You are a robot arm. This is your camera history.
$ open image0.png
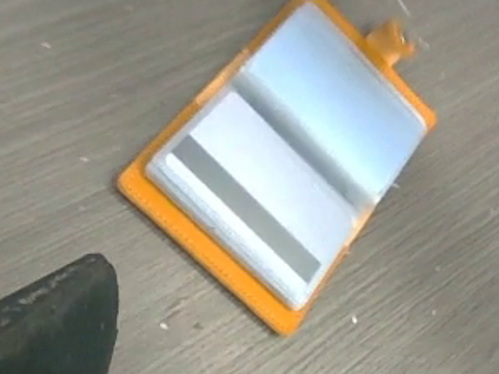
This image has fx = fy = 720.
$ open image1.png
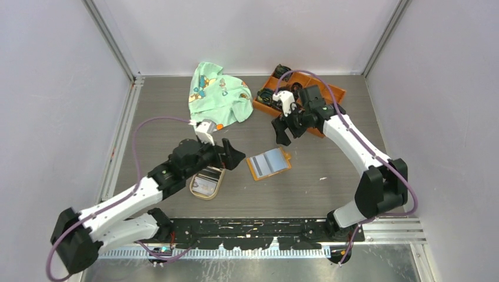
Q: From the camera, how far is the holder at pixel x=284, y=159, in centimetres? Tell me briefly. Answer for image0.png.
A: Roughly 34 cm.
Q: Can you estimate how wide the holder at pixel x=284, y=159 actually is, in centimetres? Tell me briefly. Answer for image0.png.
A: I'd put it at 10 cm.
